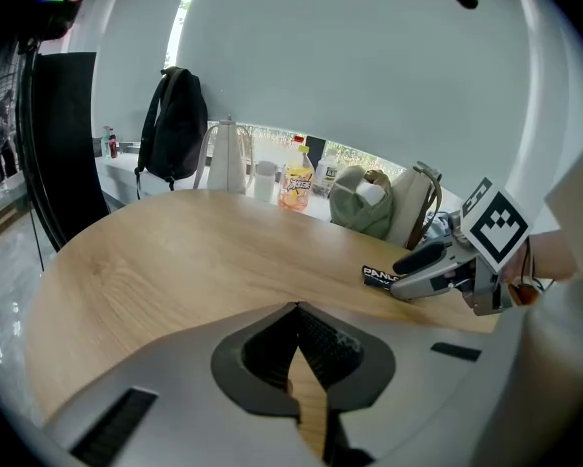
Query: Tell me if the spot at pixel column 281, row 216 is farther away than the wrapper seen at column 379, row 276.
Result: Yep.
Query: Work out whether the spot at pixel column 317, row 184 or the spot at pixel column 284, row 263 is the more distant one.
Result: spot at pixel column 317, row 184
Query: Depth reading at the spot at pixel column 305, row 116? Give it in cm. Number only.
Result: 45.4
